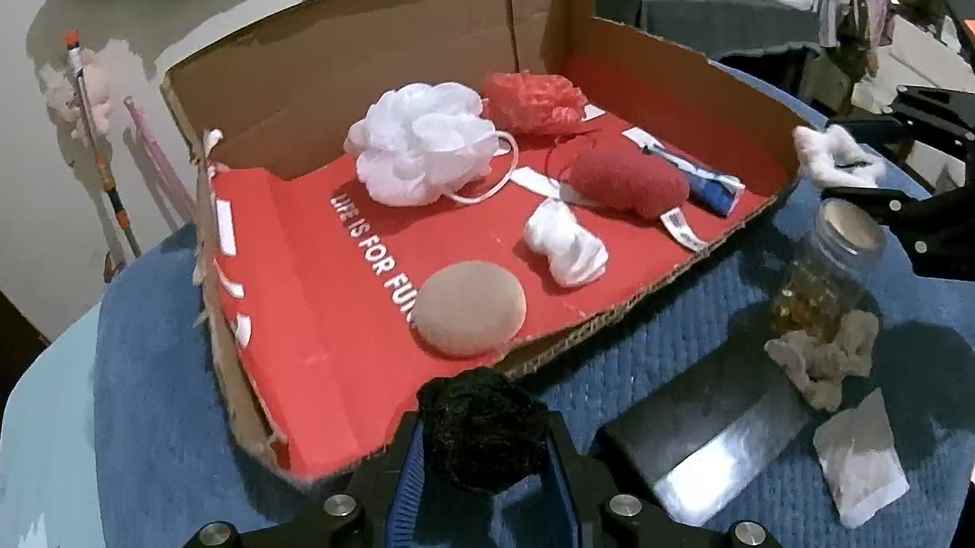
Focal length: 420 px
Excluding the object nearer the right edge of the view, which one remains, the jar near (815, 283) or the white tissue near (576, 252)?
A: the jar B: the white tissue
B
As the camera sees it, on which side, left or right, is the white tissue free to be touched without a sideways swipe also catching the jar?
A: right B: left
B
